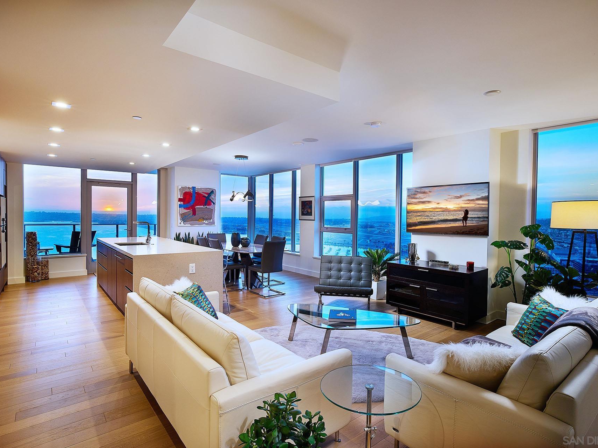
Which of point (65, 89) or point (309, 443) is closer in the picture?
point (309, 443)

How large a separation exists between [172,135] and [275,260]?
2.57 m

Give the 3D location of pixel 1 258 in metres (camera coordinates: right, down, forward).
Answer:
(-4.84, 0.56, 5.75)

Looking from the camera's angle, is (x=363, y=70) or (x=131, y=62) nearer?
(x=131, y=62)

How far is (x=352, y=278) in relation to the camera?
4902 millimetres

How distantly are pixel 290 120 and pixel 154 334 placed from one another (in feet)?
8.52

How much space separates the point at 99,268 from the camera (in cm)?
616

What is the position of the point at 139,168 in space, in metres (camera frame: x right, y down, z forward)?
(-3.32, -1.16, 7.24)

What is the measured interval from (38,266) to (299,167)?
18.1 ft

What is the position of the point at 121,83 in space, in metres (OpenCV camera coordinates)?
(-1.28, -1.02, 2.52)

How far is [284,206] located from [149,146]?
4.20 meters

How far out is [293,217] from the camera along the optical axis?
331 inches

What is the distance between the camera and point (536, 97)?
304 centimetres

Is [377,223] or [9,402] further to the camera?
[377,223]

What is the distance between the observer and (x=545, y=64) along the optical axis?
2400 millimetres

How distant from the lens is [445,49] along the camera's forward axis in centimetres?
222

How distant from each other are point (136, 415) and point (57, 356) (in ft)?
4.88

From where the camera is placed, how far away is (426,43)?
2.14 m

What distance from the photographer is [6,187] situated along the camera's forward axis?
6.35m

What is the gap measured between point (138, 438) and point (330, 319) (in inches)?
65.0

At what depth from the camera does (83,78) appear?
244cm

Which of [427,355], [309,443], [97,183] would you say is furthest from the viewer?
[97,183]

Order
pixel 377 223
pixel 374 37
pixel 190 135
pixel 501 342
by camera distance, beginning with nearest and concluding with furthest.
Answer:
1. pixel 374 37
2. pixel 501 342
3. pixel 190 135
4. pixel 377 223
